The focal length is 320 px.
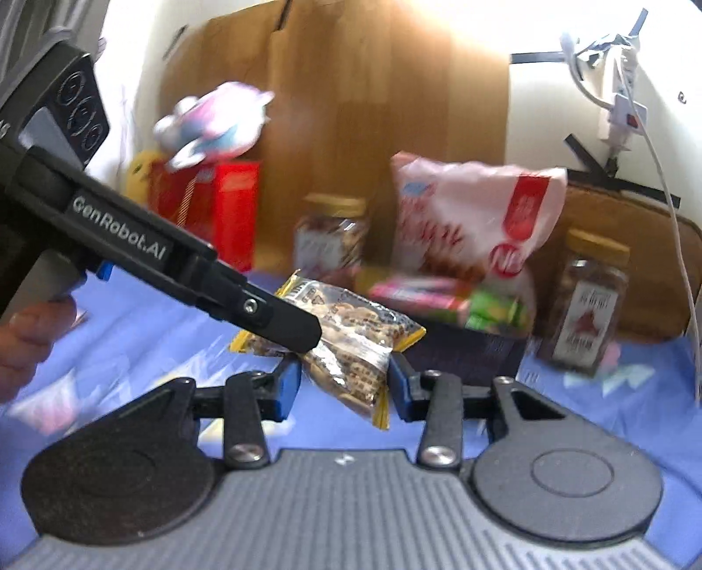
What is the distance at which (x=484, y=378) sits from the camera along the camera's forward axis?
0.247m

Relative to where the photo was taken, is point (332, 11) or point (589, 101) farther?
point (332, 11)

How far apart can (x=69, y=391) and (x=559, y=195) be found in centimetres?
57.2

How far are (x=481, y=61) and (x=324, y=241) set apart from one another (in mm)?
354

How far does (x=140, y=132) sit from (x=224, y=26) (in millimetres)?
376

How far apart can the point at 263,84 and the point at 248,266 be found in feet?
1.130

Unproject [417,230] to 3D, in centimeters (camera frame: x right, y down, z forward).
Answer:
(10.0, -6.3, 41.6)

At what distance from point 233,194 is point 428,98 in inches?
13.23

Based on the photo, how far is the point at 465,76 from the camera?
379 mm

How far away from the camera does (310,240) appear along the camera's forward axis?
1.477ft

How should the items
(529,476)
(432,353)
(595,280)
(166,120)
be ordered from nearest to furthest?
(529,476)
(432,353)
(595,280)
(166,120)

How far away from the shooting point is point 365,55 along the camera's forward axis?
426 mm

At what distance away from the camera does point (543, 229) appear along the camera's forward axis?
34.1cm

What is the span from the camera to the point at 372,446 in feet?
0.716

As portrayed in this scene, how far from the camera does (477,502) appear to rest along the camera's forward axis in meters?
0.043

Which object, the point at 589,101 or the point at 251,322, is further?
the point at 589,101

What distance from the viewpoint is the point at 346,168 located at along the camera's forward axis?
1.643ft

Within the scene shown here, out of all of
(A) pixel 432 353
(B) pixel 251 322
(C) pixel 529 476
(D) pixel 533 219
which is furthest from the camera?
(D) pixel 533 219

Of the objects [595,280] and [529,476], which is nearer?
[529,476]

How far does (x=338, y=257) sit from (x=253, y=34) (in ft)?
1.598

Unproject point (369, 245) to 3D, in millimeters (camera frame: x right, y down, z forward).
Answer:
(45, -52, 516)

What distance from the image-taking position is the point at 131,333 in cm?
31.8

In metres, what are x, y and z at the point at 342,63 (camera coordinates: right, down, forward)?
(0.002, -0.349, 0.447)
